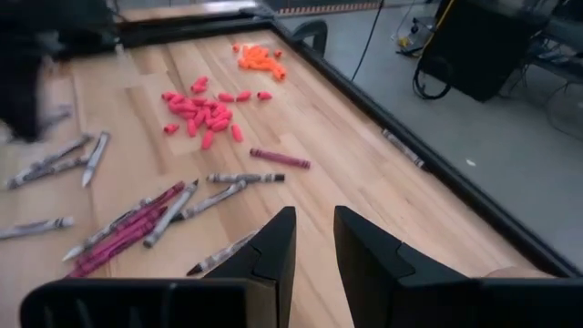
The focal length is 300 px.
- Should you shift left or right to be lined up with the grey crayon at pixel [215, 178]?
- Left, as far as I can tell.
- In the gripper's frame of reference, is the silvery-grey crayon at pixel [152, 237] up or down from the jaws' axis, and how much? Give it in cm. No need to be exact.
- You'd move 11 cm down.
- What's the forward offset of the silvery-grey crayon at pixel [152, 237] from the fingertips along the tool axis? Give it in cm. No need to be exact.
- Close to 15 cm.
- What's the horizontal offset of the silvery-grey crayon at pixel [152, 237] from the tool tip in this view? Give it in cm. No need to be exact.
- Approximately 14 cm left.
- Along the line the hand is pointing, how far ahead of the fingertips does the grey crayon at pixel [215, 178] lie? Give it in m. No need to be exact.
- Around 0.22 m forward.
